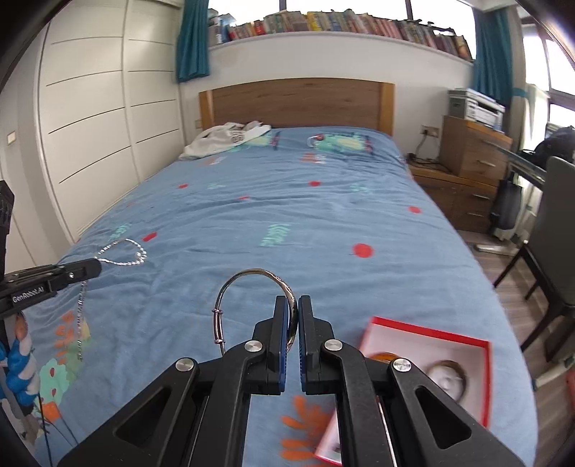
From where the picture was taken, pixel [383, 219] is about 0.57 meters away.
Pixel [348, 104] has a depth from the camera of 1.36 meters.
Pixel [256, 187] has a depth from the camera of 0.76 meters.
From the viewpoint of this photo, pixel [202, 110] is 1.54 meters away.
